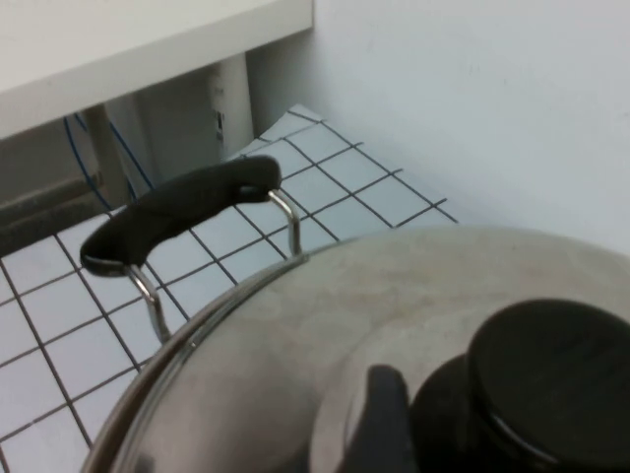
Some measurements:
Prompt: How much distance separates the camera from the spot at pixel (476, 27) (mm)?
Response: The depth is 409 mm.

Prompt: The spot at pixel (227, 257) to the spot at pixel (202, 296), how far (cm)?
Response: Somewhere around 3.6 cm.

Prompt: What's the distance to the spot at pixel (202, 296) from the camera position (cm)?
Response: Its depth is about 38.2 cm.

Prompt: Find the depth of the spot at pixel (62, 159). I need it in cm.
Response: Its depth is about 143.3 cm.

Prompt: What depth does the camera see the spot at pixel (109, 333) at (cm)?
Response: It's 37.4 cm away.

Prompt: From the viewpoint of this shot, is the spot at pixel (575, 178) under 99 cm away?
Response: Yes.

